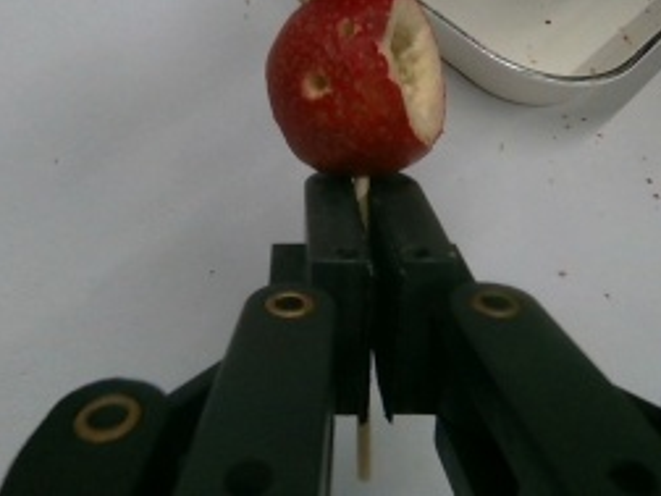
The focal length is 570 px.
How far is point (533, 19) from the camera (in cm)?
18.3
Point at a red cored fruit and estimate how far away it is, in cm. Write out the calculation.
Location: (352, 64)
Opposite edges: (268, 92), (439, 67)
Size in the image = √((439 − 268)² + (92 − 67)²) = 173 px
Physical size ≈ 2.6 cm
Distance from the camera = focal length × physical size ÷ size in the image = 570 × 2.6 ÷ 173 = 8.6 cm
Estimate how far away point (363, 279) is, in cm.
7.6
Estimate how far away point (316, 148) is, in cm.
8.8
